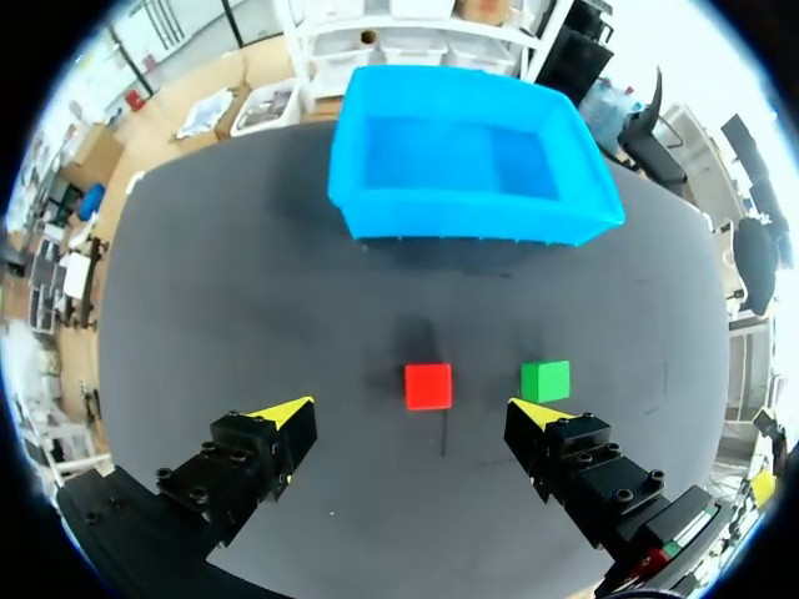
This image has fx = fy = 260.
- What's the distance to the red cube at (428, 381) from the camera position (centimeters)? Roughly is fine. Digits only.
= 17
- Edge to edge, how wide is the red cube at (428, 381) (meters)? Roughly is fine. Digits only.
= 0.03
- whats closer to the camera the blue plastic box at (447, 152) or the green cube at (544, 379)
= green cube
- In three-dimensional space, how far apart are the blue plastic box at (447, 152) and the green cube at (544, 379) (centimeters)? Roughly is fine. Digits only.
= 23
